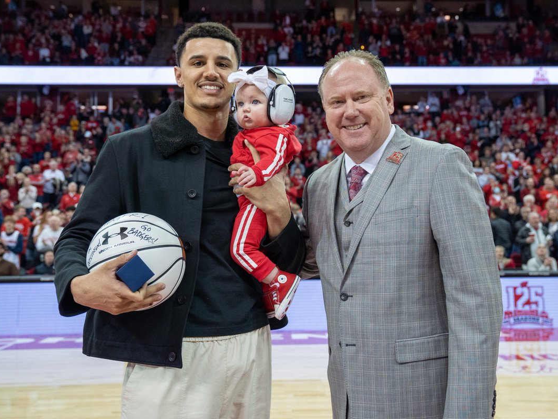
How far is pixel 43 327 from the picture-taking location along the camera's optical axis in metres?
7.82

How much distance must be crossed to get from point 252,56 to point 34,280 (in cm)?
1391

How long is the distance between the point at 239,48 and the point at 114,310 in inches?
57.7

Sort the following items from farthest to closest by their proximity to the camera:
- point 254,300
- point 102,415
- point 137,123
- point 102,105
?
point 102,105, point 137,123, point 102,415, point 254,300

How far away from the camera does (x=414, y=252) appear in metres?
2.24

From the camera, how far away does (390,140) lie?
8.19 feet

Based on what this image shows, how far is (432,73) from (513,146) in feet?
14.1

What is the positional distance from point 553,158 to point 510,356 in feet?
31.3

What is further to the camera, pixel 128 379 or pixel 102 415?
pixel 102 415

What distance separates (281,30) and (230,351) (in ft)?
66.0

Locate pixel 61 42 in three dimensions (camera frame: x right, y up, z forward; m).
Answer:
(-7.43, 5.72, 19.53)

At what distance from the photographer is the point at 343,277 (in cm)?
233

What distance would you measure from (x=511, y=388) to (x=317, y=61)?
1567 cm

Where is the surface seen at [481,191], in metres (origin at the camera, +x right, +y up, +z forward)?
(0.80, 0.07, 2.26)

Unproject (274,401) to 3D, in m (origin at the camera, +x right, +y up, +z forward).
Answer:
(-0.04, -1.74, 5.20)

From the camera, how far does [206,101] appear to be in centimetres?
263

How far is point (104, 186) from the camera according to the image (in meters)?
2.38

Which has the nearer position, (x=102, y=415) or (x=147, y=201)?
(x=147, y=201)

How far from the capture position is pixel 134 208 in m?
2.45

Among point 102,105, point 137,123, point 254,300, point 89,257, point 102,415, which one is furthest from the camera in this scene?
point 102,105

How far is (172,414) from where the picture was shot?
229 cm

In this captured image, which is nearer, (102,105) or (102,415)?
(102,415)

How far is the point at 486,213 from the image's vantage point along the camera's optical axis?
2.26m
